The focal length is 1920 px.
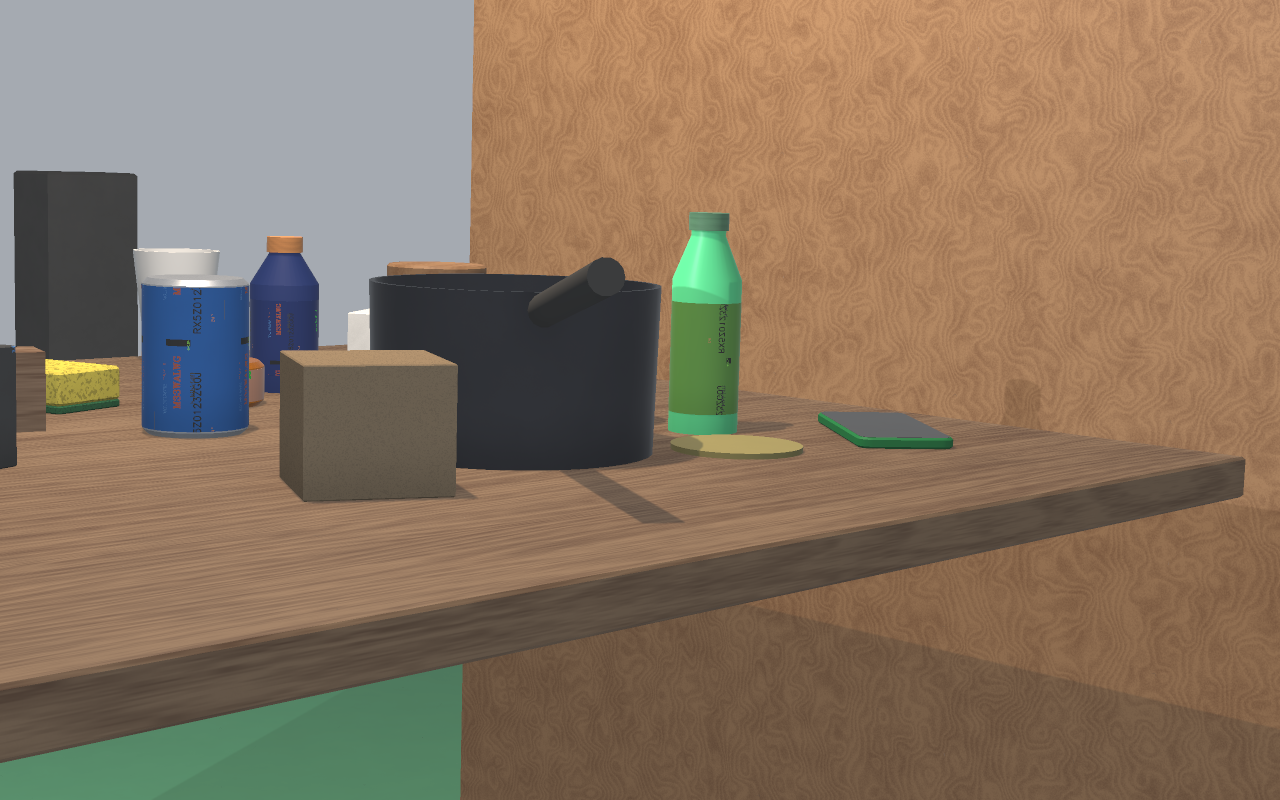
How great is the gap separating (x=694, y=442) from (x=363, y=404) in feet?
1.056

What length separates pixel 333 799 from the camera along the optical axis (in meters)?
2.708

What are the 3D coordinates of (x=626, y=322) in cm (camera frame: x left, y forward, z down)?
(0.9, 125.5, -5.1)

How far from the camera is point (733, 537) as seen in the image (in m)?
1.028

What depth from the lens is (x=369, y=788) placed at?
2760 millimetres

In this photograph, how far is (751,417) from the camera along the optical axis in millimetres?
1535

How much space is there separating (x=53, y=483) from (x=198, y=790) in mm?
1696

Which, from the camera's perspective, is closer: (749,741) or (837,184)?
(837,184)

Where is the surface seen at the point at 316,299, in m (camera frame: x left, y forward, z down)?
(0.273, 1.619, -0.085)

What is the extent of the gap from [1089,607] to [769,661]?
37.3 cm

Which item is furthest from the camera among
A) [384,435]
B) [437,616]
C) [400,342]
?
[400,342]

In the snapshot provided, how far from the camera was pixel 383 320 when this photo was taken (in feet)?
4.148

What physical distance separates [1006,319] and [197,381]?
28.46 inches

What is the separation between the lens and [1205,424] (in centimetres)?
155.5

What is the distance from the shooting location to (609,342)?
49.05 inches

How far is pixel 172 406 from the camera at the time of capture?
1326mm

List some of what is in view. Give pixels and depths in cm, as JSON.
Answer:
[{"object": "pot", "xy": [535, 361], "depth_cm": 122.4}]

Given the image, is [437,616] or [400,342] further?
[400,342]
